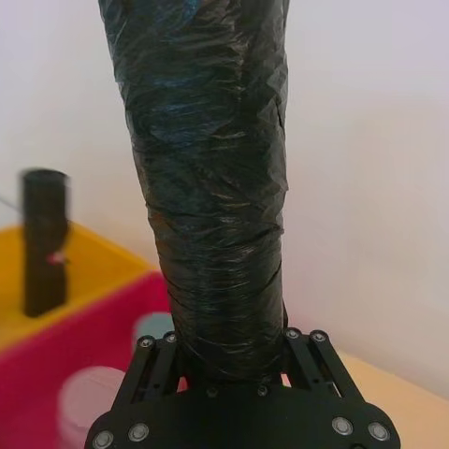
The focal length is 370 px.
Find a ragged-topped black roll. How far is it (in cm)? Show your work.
Location: (42, 186)
Edges: (23, 242), (64, 242)
Span in the image = 64 - 23 = 41 px
Physical span: about 4.0 cm
Depth = focal length * physical span / span in the image = 370 * 4.0 / 41 = 36.1 cm
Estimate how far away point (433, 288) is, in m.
0.331
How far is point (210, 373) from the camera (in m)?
0.129
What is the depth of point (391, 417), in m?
0.326
